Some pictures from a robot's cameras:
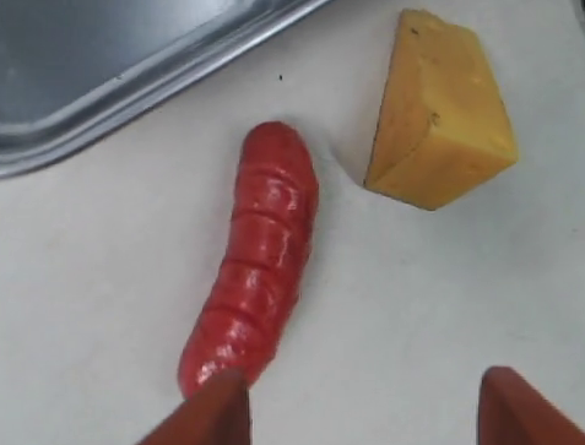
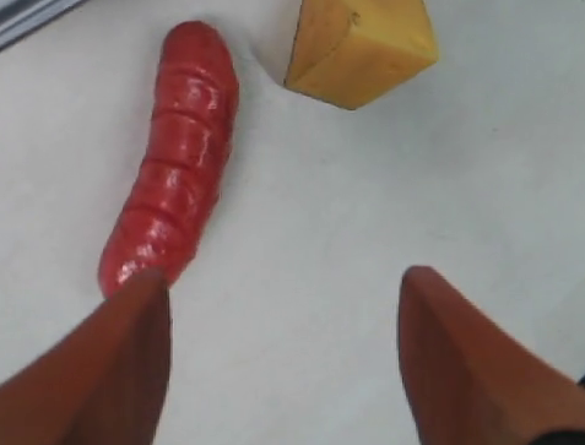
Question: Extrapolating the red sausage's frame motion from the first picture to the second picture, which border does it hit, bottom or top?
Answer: top

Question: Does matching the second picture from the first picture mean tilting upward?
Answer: no

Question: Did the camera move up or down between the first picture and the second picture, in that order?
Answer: down

